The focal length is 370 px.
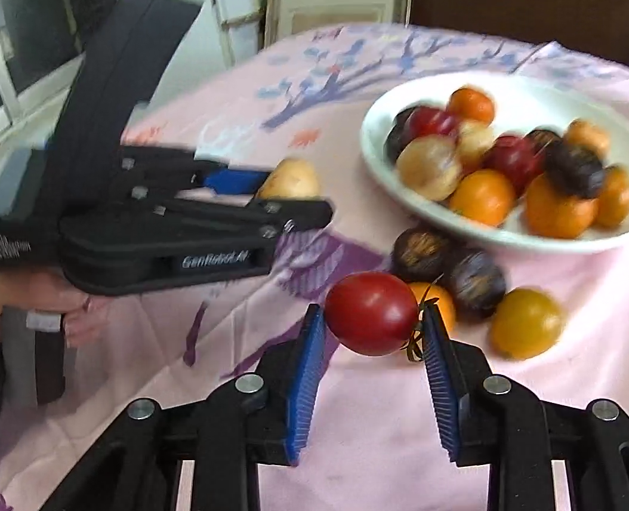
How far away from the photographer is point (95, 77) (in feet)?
0.29

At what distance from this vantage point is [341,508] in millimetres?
135

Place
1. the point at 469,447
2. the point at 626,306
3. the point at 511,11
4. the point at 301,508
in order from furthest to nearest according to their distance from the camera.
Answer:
the point at 511,11 > the point at 626,306 > the point at 301,508 > the point at 469,447

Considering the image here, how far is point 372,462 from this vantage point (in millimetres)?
148

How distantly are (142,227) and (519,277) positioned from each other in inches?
7.91

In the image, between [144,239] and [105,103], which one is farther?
[144,239]

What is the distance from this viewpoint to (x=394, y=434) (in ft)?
0.51

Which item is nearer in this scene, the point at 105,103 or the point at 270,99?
the point at 105,103

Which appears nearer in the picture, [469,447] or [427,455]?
[469,447]

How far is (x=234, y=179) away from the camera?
213mm

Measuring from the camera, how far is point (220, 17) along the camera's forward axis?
1.24 meters

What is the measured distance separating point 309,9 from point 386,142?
1273 millimetres

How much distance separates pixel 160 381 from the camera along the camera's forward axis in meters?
0.20

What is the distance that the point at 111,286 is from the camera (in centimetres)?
11.2

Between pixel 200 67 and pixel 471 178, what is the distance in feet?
4.64

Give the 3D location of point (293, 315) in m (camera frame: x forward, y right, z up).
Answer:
(0.214, -0.012, -0.035)

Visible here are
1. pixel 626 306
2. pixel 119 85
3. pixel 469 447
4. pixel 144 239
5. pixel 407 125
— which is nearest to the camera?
pixel 469 447

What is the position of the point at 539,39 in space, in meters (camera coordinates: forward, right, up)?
(0.828, 0.670, 0.662)

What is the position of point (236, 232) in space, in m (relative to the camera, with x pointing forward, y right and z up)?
(0.141, -0.030, 0.008)

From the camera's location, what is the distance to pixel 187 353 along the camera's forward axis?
207mm

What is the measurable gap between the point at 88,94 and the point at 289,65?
18.95 inches

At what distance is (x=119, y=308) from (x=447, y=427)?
0.774 ft

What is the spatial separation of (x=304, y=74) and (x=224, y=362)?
0.42 metres
